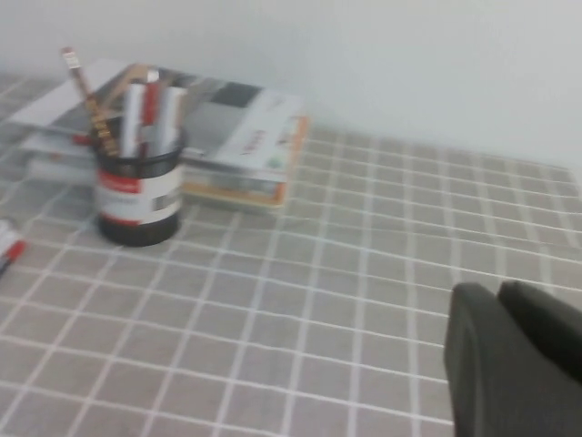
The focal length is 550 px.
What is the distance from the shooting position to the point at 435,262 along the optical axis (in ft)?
1.868

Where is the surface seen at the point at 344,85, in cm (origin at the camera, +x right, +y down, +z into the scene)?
(8.5, -19.6, 77.4)

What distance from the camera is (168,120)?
0.533 m

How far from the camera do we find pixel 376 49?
2.427 ft

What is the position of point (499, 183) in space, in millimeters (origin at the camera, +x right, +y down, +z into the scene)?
(280, -53, 718)

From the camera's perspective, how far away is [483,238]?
615 mm

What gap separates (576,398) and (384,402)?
378 mm

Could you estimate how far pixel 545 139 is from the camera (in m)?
0.771

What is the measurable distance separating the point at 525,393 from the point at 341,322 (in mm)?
425

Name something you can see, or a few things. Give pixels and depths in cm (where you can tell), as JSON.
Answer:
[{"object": "pen", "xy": [88, 96]}, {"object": "holder", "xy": [138, 193], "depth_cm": 51.3}]

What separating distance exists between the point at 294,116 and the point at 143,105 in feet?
0.694

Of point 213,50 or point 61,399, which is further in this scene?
point 213,50

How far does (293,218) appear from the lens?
23.98 inches

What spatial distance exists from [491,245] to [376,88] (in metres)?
0.286

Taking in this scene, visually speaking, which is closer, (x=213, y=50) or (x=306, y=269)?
(x=306, y=269)

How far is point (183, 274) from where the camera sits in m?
0.518

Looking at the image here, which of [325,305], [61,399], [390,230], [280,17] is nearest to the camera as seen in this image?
[61,399]

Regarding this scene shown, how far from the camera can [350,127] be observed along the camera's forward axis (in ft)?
2.651
